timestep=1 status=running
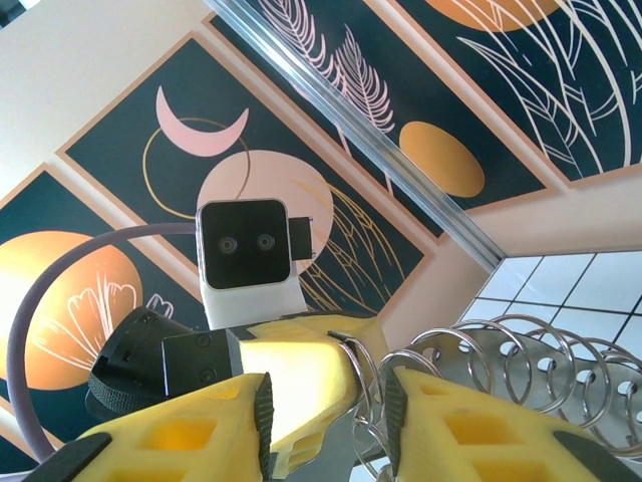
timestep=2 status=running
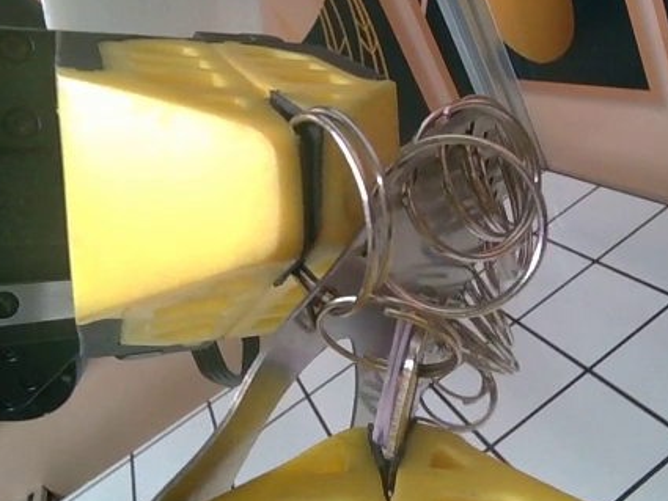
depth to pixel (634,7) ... 52.5 cm
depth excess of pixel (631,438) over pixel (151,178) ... 34.0 cm
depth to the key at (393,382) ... 8.7 cm
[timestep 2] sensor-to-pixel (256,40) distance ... 13.5 cm
